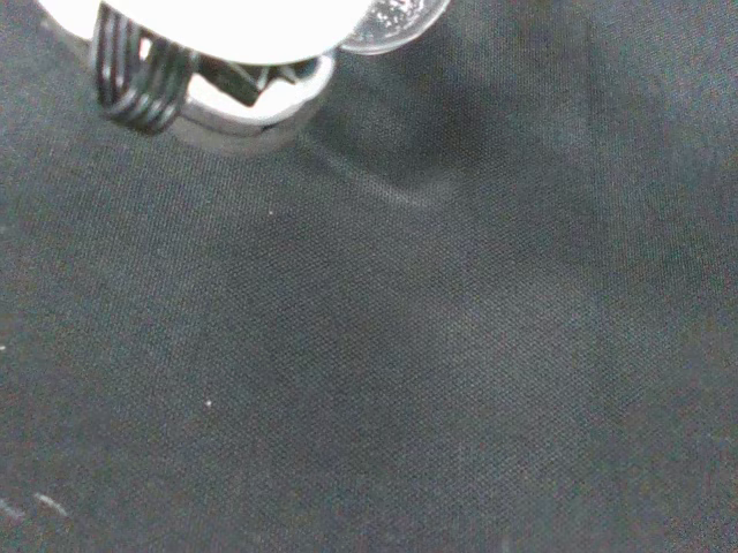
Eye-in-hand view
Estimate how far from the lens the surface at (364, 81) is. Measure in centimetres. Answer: Close to 15.9 centimetres.
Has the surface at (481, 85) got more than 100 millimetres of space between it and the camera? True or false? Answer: True
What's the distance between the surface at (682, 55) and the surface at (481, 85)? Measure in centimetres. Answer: I get 5.5 centimetres.
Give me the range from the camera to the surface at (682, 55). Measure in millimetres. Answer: Approximately 178 millimetres.
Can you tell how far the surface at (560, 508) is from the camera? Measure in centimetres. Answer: Maybe 12.9 centimetres.
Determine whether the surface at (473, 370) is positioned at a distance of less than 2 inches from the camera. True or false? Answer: False
